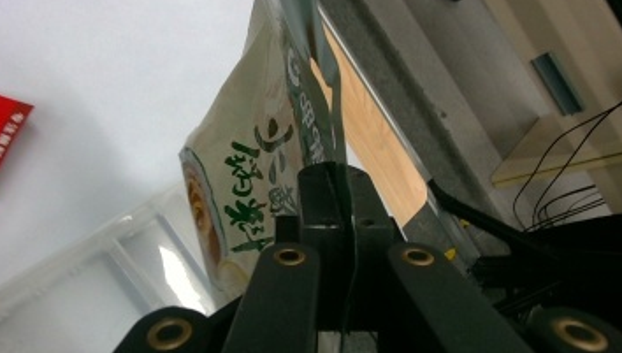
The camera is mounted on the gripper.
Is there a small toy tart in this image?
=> no
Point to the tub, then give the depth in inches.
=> (57, 294), 10.5 in
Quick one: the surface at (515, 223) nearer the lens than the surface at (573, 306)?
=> no
